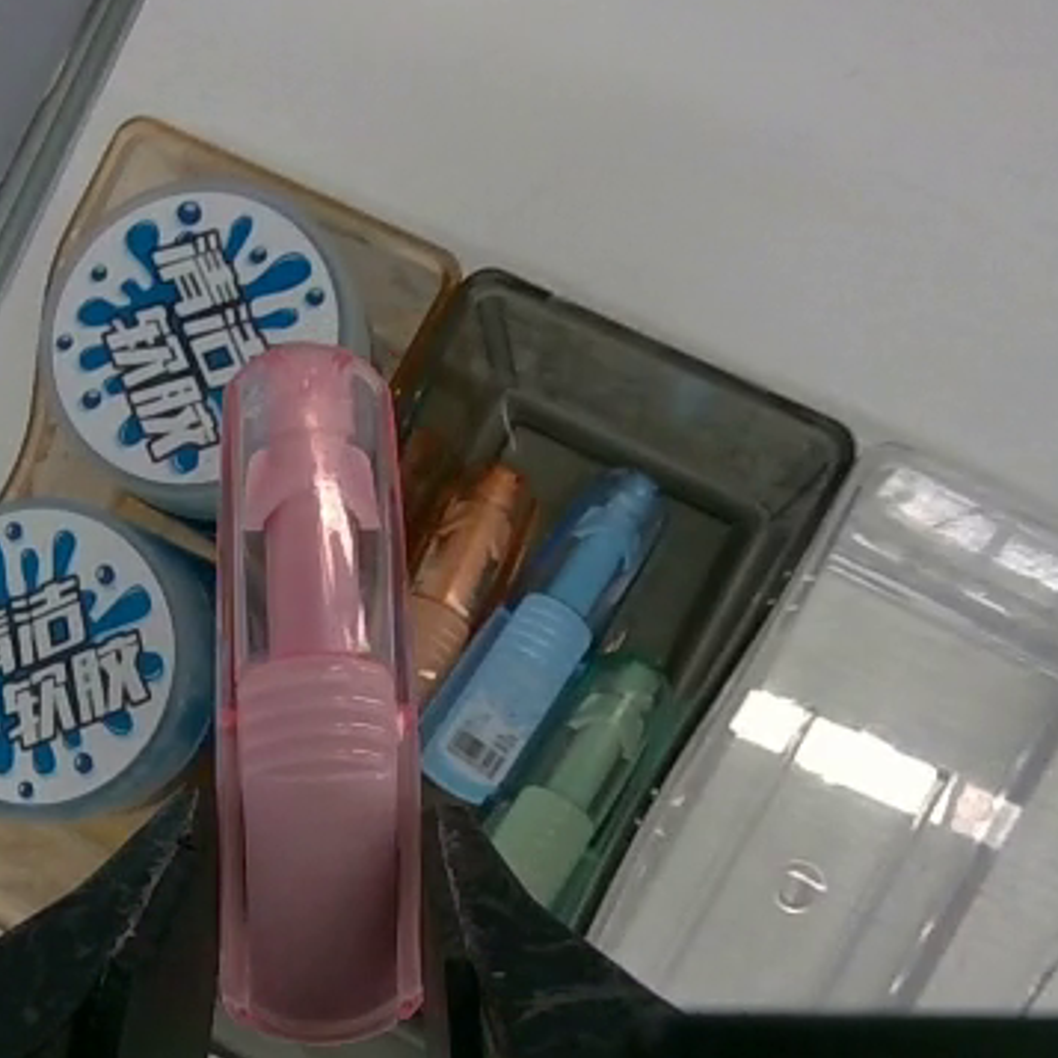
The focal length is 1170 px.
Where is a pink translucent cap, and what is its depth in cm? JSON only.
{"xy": [318, 777], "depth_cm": 13.3}
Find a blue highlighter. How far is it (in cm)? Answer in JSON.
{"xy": [529, 650], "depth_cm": 25.9}
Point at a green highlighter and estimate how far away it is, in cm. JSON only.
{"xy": [570, 792], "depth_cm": 26.4}
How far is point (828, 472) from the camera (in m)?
0.210
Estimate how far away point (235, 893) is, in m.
0.137
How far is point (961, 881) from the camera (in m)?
0.262
